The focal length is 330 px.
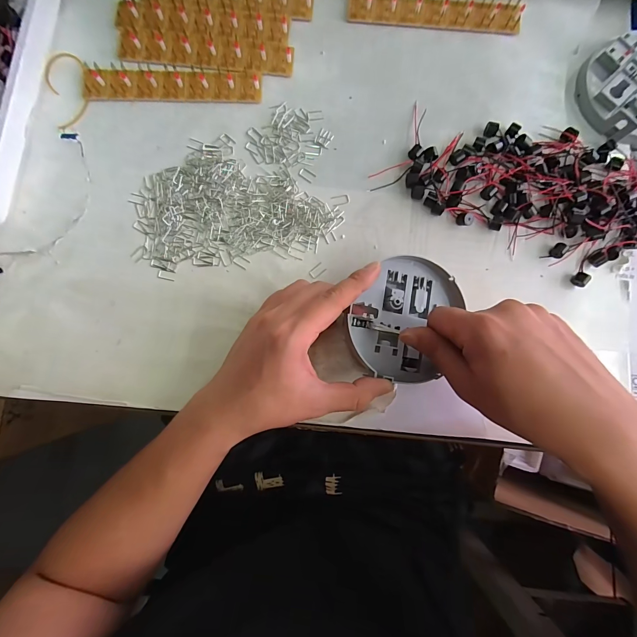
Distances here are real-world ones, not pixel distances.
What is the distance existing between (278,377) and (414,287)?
140 millimetres

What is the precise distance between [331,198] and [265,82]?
132 millimetres

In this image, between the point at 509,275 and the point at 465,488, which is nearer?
the point at 509,275

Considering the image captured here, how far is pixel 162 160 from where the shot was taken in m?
0.31

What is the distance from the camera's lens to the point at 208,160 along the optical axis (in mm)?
305

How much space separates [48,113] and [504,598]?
876 mm

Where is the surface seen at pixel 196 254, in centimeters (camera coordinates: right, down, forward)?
(-11.2, -5.8, 29.9)

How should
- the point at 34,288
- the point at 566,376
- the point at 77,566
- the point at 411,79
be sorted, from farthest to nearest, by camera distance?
the point at 411,79 → the point at 34,288 → the point at 77,566 → the point at 566,376

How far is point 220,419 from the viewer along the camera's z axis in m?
0.24

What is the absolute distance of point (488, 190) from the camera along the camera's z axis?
0.30 m

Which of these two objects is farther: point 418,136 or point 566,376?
point 418,136

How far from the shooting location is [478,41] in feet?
1.05

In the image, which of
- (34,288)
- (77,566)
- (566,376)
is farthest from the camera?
(34,288)

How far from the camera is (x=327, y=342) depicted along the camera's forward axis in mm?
292

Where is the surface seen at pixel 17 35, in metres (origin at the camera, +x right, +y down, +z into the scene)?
(-0.267, -0.251, 0.289)

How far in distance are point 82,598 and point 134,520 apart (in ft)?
0.22

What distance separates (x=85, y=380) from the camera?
0.28 metres

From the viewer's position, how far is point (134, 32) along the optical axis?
30.9 centimetres

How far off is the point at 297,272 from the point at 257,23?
24.5cm

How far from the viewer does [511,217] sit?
30.0 centimetres

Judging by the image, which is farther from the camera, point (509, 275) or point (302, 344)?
point (509, 275)

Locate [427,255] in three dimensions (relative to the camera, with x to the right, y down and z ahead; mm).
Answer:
(101, -59, 302)

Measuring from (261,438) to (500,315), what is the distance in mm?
316
